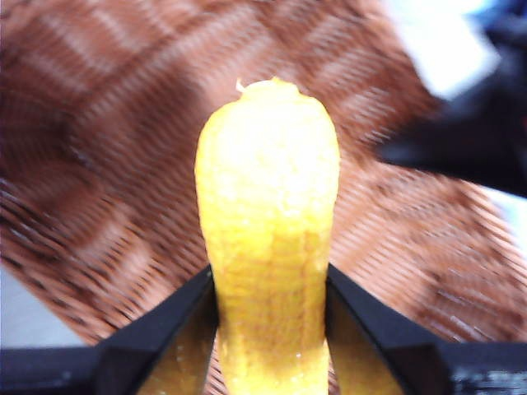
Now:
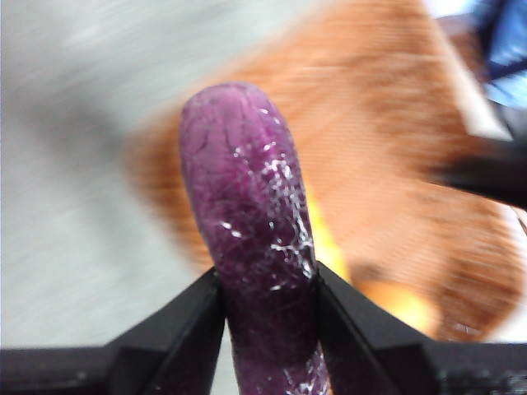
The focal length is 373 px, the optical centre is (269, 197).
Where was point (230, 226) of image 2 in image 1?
moved
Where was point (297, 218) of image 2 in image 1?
moved
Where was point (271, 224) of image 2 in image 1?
moved
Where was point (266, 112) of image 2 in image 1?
moved
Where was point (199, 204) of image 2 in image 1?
moved
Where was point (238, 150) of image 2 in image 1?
moved
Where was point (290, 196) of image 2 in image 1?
moved
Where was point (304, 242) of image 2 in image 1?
moved
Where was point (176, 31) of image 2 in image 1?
out of view
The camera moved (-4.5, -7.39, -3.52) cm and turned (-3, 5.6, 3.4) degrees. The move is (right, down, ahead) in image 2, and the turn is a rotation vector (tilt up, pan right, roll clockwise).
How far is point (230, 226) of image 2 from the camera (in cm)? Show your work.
Match in image 1: it moved, so can't triangulate
Depth: about 10.2 cm
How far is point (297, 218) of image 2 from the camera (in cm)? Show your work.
Match in image 1: it moved, so can't triangulate
Depth: about 10.6 cm
